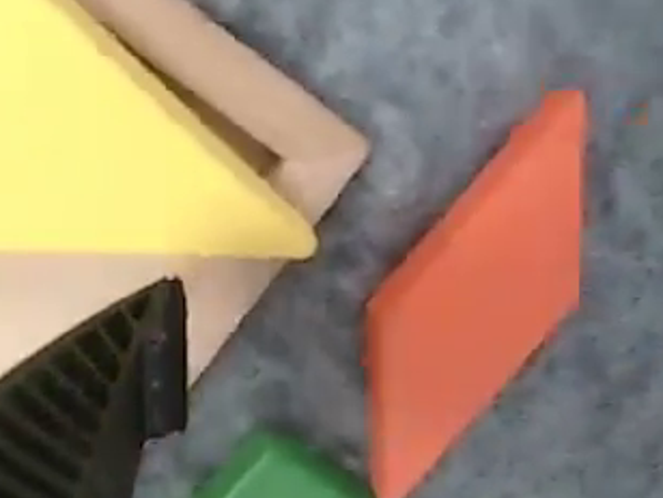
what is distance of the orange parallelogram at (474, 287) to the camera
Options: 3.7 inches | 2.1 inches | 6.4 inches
6.4 inches
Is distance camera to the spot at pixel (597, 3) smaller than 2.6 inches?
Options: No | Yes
No
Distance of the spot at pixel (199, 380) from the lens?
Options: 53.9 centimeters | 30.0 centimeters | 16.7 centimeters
16.7 centimeters
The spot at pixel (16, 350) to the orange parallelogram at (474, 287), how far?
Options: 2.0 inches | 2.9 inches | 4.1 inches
2.9 inches
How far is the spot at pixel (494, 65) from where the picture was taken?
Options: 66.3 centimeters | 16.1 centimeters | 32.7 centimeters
16.1 centimeters
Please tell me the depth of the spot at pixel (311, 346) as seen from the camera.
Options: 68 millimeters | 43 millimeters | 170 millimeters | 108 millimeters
170 millimeters
